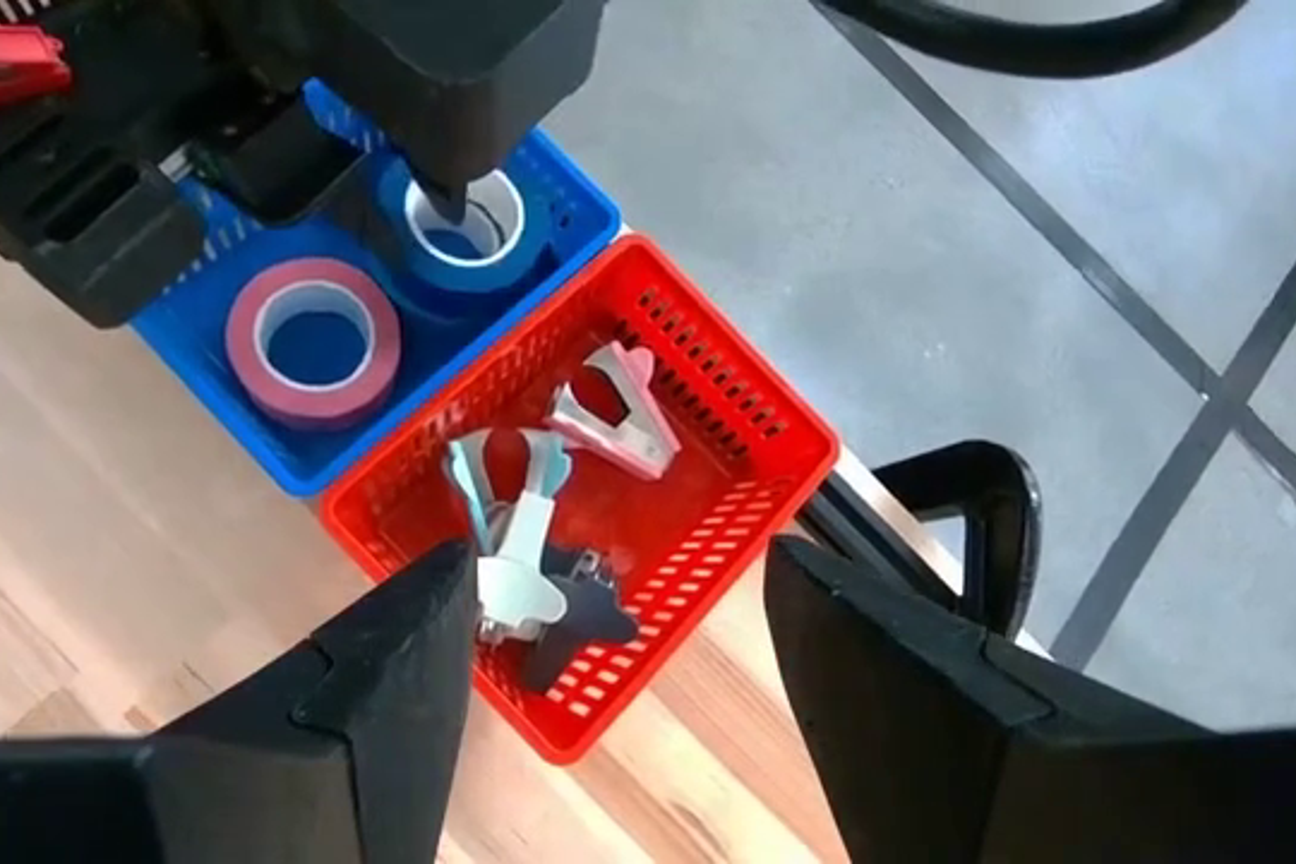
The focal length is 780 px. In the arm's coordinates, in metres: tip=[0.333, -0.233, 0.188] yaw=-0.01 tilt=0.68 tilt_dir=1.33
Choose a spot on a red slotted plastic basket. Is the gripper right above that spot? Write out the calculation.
Red slotted plastic basket: pixel (740, 481)
Spot straight below the gripper: (510, 627)
Offset right in the image ~ 0.099 m
Offset up in the image ~ 0.063 m
Image right, in the arm's axes = (cos(yaw), sin(yaw)) = (cos(-0.01), sin(-0.01)) = (1.000, -0.010)
Image up, in the arm's axes = (-sin(yaw), cos(yaw)) = (0.010, 1.000)
Move = offset right * image right + offset up * image up = 0.099 * (1.000, -0.010) + 0.063 * (0.010, 1.000) = (0.100, 0.062) m
Target = tip + move = (0.333, -0.233) + (0.100, 0.062) = (0.433, -0.171) m
Distance to move = sqrt(0.100**2 + 0.062**2) = 0.118 m
Lined up (within 0.02 m)? 0.118 >= 0.02, so no
